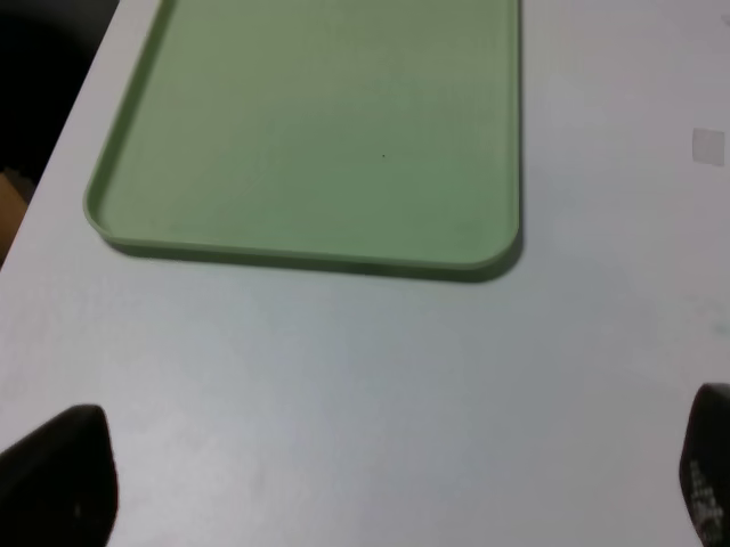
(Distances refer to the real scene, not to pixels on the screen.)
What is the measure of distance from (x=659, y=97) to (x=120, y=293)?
367 mm

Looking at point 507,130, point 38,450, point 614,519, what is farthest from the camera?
point 507,130

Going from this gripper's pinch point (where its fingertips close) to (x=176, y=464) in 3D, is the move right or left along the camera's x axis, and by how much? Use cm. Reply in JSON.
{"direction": "left", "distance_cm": 10.2}

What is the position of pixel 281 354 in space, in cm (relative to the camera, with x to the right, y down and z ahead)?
(-5.0, 4.2, 37.9)

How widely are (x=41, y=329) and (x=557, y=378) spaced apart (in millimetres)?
284

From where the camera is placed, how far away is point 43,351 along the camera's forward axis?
1.251 feet

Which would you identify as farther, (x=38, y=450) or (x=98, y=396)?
(x=98, y=396)

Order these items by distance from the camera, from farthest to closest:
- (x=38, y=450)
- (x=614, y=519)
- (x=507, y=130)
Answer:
(x=507, y=130) → (x=614, y=519) → (x=38, y=450)

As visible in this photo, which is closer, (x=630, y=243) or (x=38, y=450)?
(x=38, y=450)

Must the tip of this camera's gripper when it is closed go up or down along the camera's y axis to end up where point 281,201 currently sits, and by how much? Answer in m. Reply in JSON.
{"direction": "up", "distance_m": 0.078}

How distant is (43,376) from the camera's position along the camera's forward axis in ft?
1.23

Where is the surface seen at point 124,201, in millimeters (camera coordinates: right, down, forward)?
(-152, -48, 429)

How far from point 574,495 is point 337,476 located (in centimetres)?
11.6

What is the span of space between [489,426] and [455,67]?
0.26 metres

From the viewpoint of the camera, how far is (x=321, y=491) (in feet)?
1.12

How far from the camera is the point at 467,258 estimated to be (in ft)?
1.33

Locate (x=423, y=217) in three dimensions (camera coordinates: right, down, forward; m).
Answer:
(0.032, -0.038, 0.422)

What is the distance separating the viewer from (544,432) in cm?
35.5

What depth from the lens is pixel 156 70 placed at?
0.48 meters

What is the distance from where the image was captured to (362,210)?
1.394 feet

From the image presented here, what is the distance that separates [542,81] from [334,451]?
0.950 feet

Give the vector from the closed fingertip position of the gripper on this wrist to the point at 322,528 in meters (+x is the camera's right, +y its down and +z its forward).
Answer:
(-0.027, 0.090, 0.210)

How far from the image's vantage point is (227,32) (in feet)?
1.65

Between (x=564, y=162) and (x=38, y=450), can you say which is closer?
(x=38, y=450)

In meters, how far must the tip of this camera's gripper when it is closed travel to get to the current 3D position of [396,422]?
0.24

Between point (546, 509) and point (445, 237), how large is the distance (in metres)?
0.16

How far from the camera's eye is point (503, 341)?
0.38m
